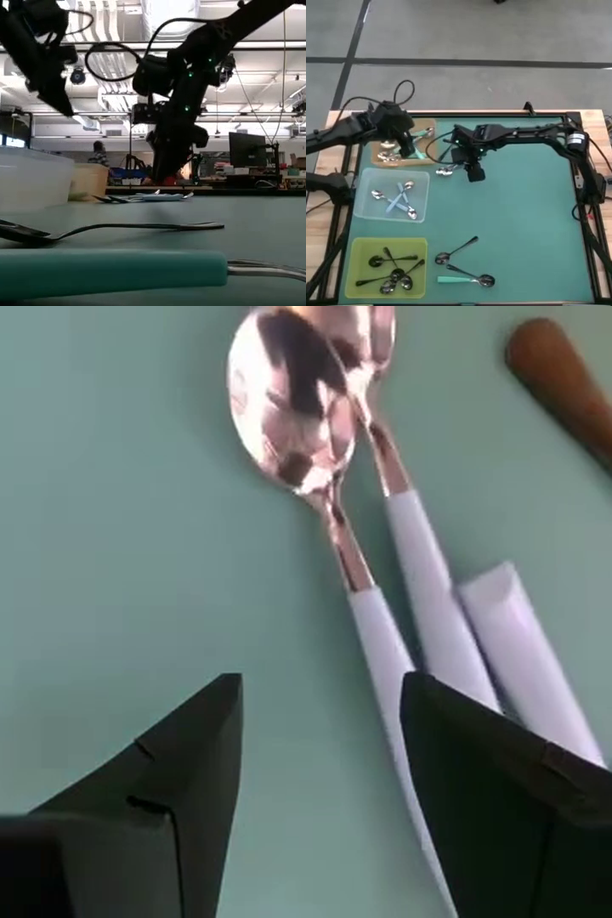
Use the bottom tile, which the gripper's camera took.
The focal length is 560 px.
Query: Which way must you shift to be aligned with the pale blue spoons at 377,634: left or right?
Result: Right
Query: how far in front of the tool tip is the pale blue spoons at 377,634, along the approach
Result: 36 mm
